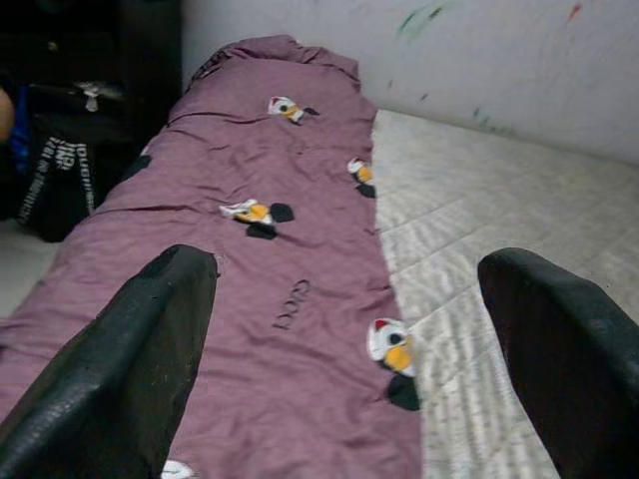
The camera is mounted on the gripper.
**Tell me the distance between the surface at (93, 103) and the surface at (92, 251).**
The distance is about 63.1 centimeters.

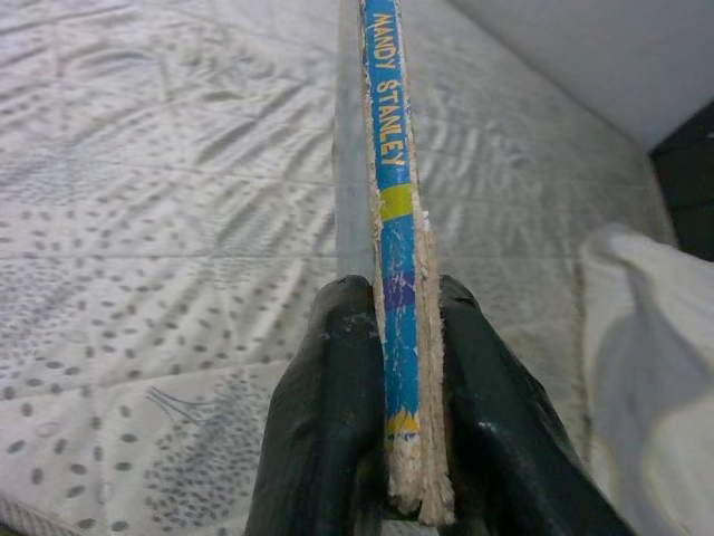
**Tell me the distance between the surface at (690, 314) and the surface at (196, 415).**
The distance is about 51.9 centimeters.

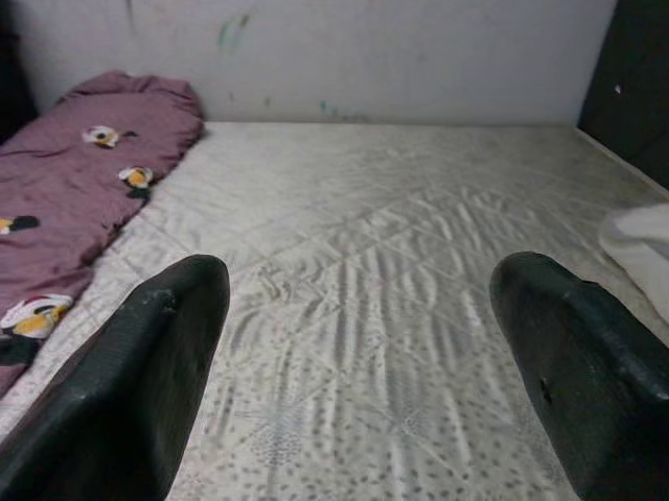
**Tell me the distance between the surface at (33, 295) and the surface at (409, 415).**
The distance is about 59.8 centimeters.

